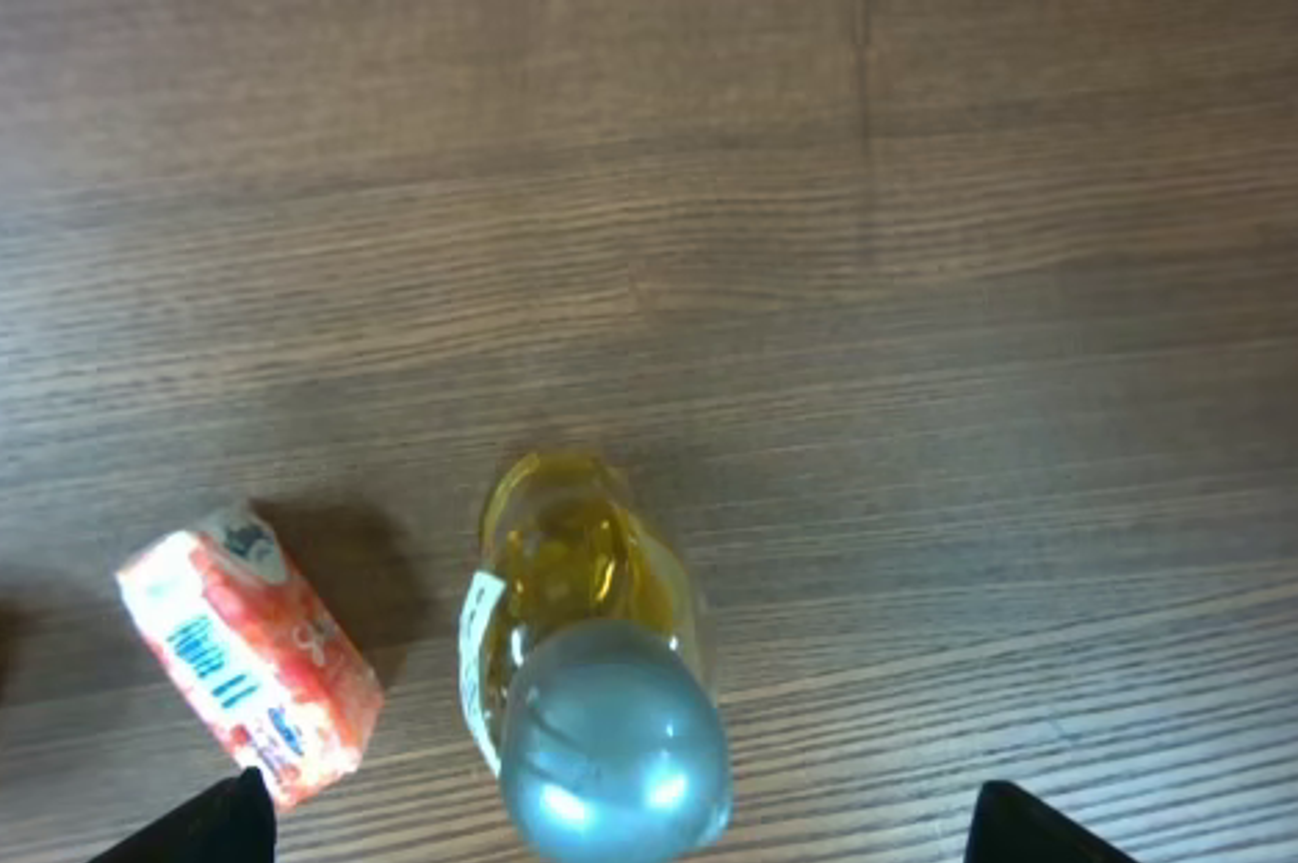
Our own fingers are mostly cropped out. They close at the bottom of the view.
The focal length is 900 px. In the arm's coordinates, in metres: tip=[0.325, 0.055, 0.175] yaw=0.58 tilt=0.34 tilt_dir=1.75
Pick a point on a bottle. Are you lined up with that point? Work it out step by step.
Bottle: pixel (588, 703)
Going straight down, the gripper lands at: (597, 751)
Offset right in the image ≈ 0.000 m
Offset up in the image ≈ 0.005 m
Image right, in the arm's axes = (cos(yaw), sin(yaw)) = (cos(0.58), sin(0.58)) = (0.836, 0.548)
Image up, in the arm's axes = (-sin(yaw), cos(yaw)) = (-0.548, 0.836)
Move = offset right × image right + offset up × image up = 0.000 × (0.836, 0.548) + 0.005 × (-0.548, 0.836) = (-0.003, 0.004) m
Goal = tip + move = (0.325, 0.055) + (-0.003, 0.004) = (0.322, 0.059) m
Length of the move = √((-0.003)² + 0.004²) = 0.005 m
Lined up (within 0.02 m)? 0.005 < 0.02, so yes
